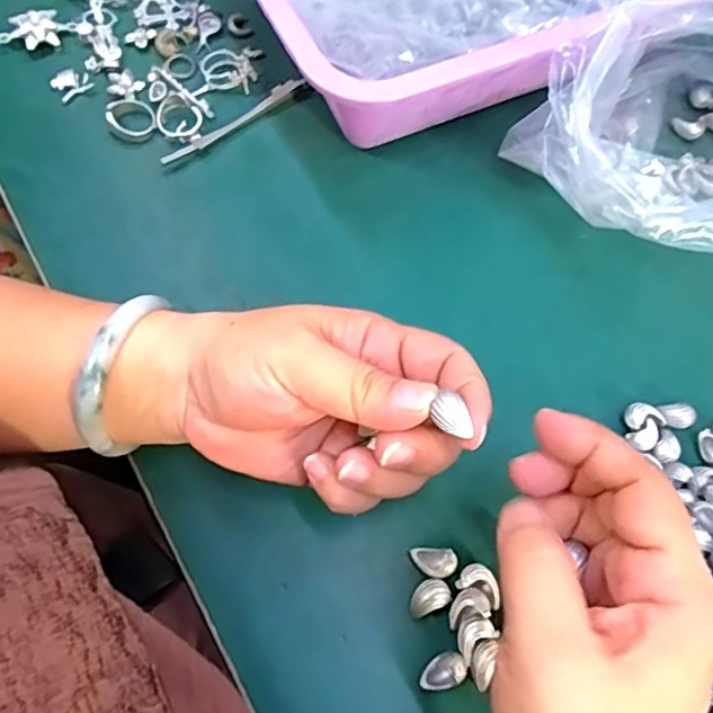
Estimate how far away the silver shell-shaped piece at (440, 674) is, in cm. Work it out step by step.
Edges: (420, 676), (467, 676)
Actual size ~ 2.0 cm
Size in pixels = 467 - 420 = 47 px
Focal length ~ 630 px
Depth = focal length * actual size / size in pixels = 630 * 2.0 / 47 = 26.8 cm
